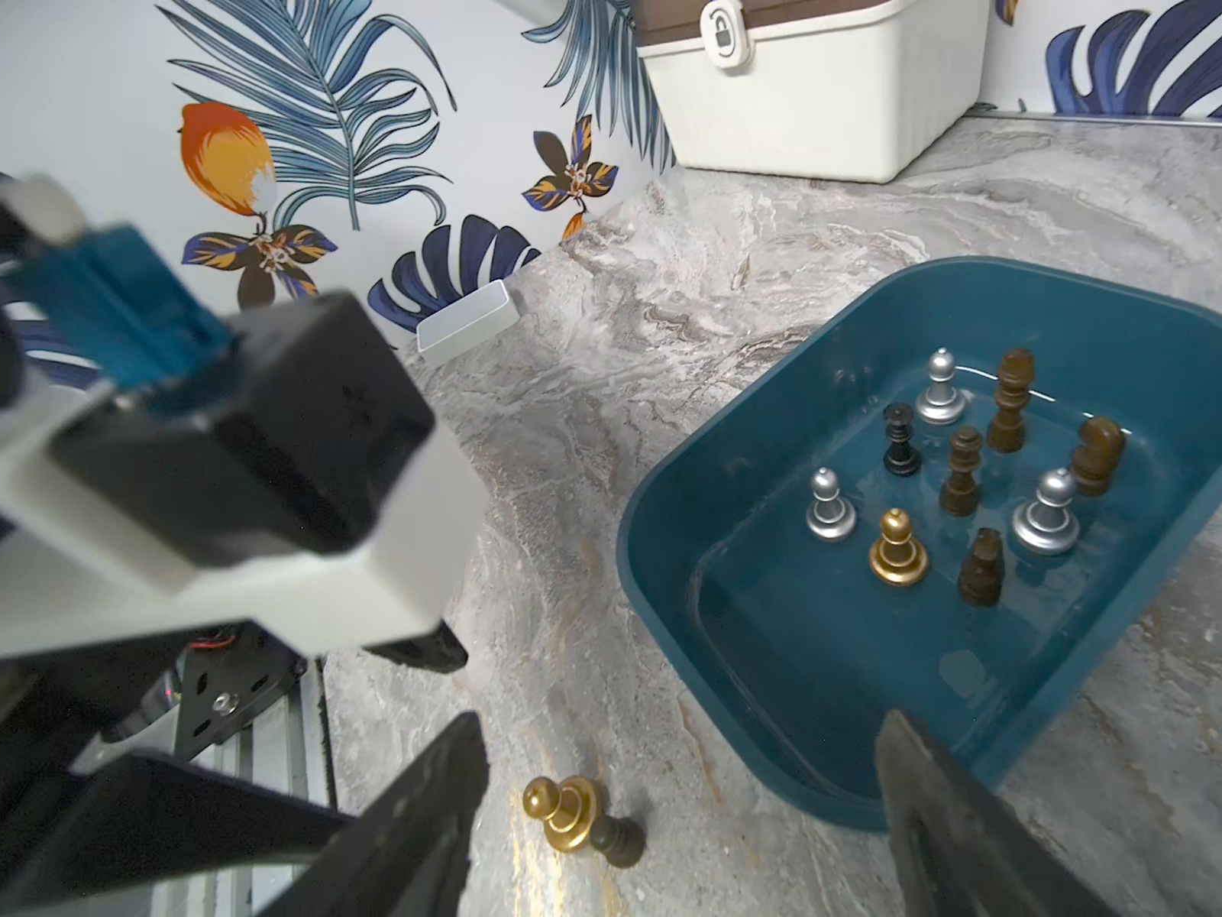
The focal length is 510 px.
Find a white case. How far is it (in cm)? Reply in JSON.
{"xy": [809, 105], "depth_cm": 47.6}
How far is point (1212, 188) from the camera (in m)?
0.349
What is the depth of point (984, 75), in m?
0.533
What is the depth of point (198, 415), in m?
0.057
